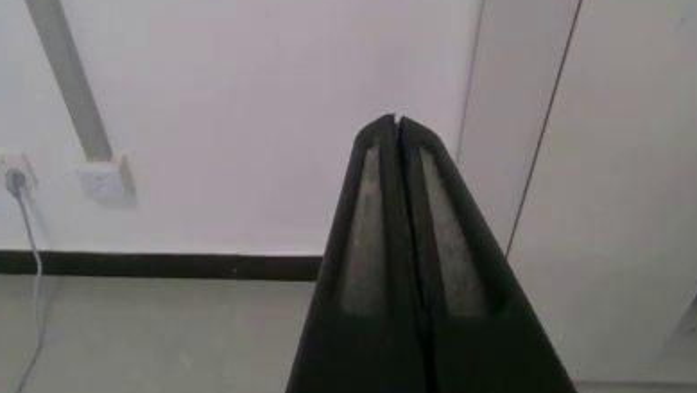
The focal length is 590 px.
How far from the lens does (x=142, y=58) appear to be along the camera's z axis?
0.685m

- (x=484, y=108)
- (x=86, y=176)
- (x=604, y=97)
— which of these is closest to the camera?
(x=604, y=97)

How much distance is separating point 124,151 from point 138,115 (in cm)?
7.0

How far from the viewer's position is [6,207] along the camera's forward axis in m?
0.873

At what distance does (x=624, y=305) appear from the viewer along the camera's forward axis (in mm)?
618

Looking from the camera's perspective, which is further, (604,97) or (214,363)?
(214,363)

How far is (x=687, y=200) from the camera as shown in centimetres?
50.0

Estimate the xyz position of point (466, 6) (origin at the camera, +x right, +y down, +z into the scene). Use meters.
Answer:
(0.127, -0.207, 0.631)

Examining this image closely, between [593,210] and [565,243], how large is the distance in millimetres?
44

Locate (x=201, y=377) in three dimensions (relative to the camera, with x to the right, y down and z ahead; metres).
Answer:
(-0.212, 0.258, 0.864)

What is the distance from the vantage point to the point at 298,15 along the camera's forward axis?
64.3 centimetres

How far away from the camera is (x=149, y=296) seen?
0.947 m

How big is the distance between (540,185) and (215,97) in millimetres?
418

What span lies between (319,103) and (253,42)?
0.365 ft

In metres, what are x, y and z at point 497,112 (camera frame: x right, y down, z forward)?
(0.142, -0.082, 0.565)

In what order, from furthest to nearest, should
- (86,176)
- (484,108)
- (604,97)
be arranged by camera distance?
(86,176) > (484,108) > (604,97)

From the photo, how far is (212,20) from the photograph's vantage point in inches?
25.56

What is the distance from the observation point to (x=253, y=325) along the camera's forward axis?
914 millimetres

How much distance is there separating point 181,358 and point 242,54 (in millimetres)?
467

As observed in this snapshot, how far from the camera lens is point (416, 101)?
0.722m

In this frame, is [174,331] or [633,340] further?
[174,331]

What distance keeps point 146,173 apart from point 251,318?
27.7 centimetres
